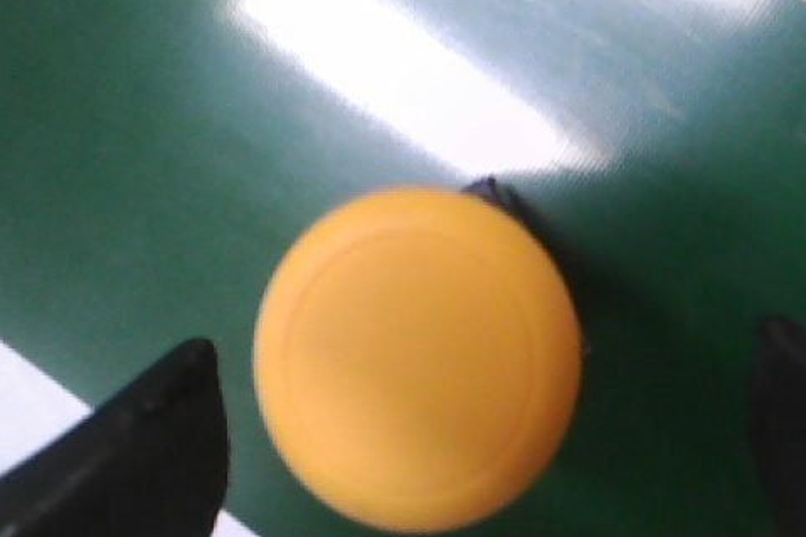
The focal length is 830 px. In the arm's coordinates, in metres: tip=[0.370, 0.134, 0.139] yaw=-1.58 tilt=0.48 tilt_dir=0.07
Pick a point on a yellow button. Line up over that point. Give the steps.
Yellow button: pixel (419, 356)
Where the gripper would land: (499, 394)
Gap right in the picture ~ -0.008 m
Gap up in the picture ~ 0.008 m
Picture right, in the arm's axes = (cos(yaw), sin(yaw)) = (cos(-1.58), sin(-1.58)) = (-0.009, -1.000)
Picture up, in the arm's axes = (-sin(yaw), cos(yaw)) = (1.000, -0.009)
Move = gap right * picture right + gap up * picture up = -0.008 * (-0.009, -1.000) + 0.008 * (1.000, -0.009) = (0.008, 0.008) m
New position = tip + move = (0.370, 0.134) + (0.008, 0.008) = (0.378, 0.142) m
Length of the move = sqrt(0.008**2 + 0.008**2) = 0.011 m
Lined up to begin with (within 0.02 m)? 0.011 < 0.02, so yes
